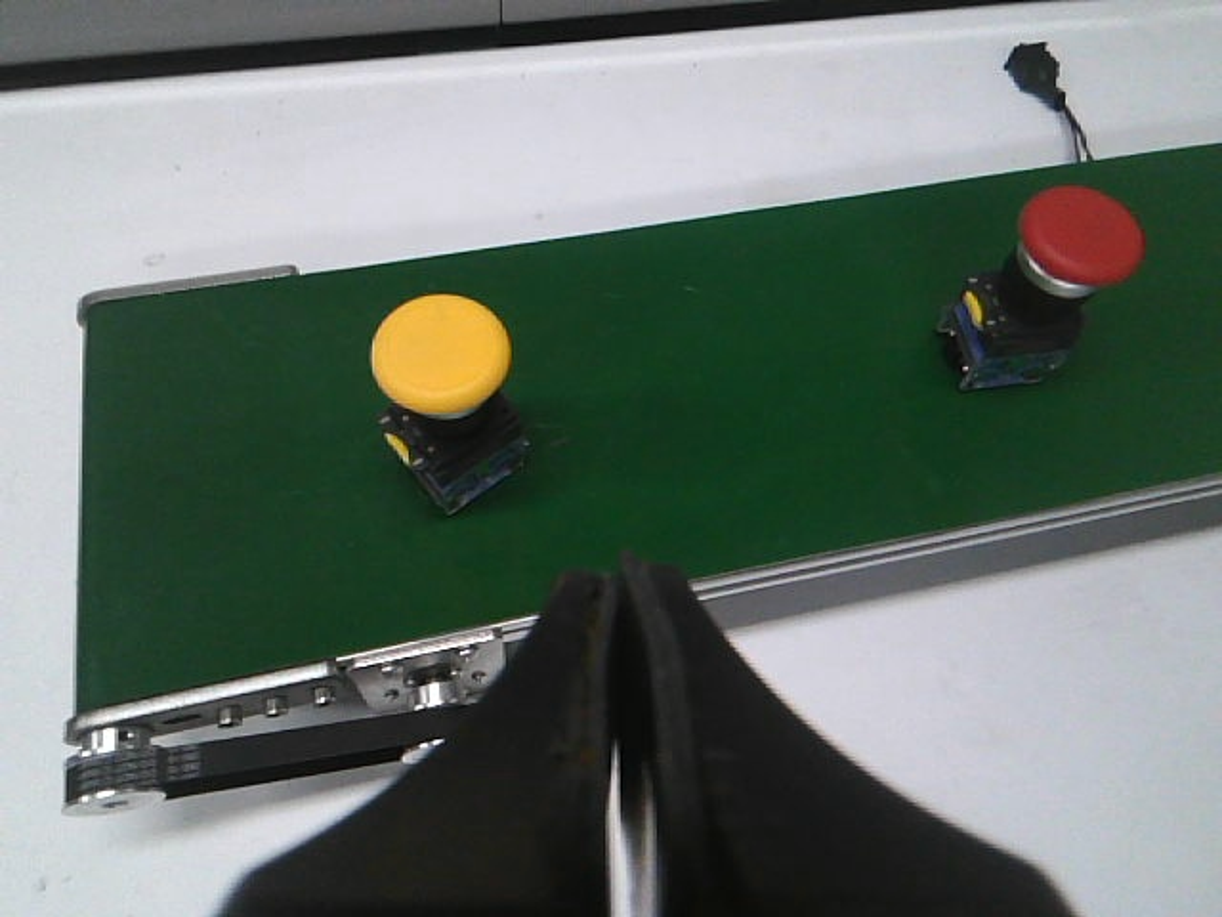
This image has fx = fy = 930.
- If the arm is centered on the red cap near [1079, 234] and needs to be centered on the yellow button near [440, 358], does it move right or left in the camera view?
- Left
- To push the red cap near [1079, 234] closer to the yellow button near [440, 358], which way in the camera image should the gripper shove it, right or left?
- Left
